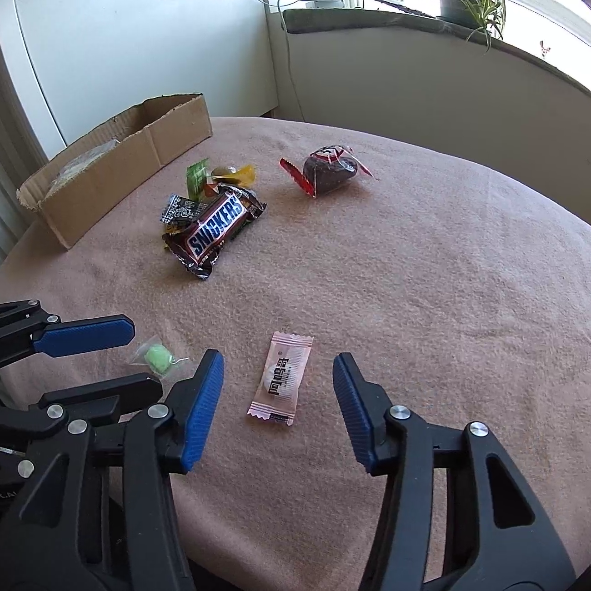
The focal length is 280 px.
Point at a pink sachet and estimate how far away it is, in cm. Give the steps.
Pixel: (277, 394)
Edge pixels: (263, 372), (301, 381)
Apparent span = sqrt((301 - 263)**2 + (381 - 372)**2) = 39 px
Actual span ~ 2.0 cm
Distance from the camera = focal length * actual span / apparent span = 280 * 2.0 / 39 = 14.4 cm
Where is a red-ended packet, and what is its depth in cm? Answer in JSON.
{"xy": [330, 167], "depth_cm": 20.7}
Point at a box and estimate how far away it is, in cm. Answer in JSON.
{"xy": [158, 130], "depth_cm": 26.0}
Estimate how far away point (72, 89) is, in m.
0.264
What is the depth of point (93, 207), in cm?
23.9
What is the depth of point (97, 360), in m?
0.153
